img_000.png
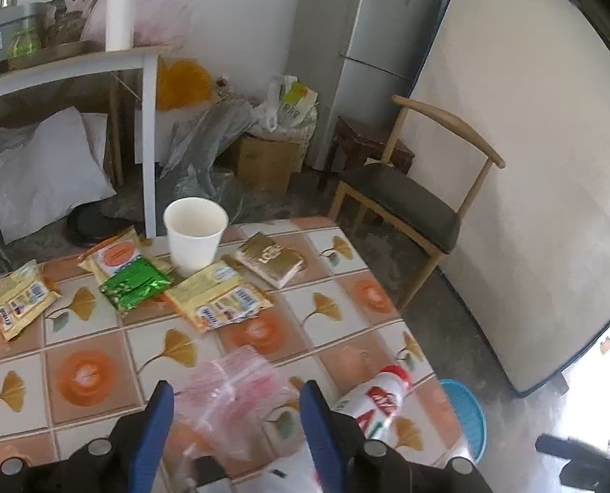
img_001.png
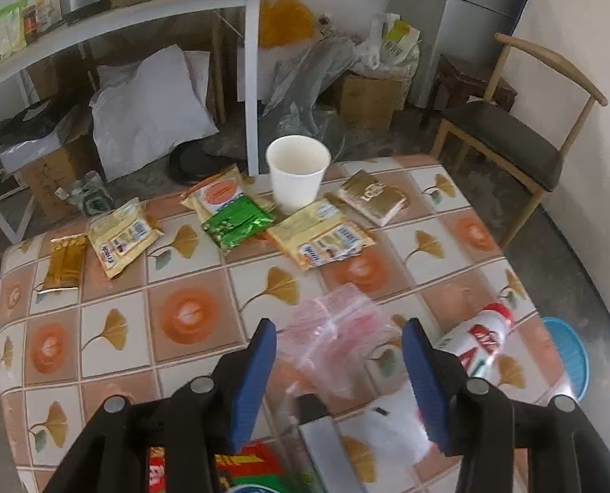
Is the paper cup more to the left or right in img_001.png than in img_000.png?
right

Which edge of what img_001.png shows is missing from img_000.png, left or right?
left

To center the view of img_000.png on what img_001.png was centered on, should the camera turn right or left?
left

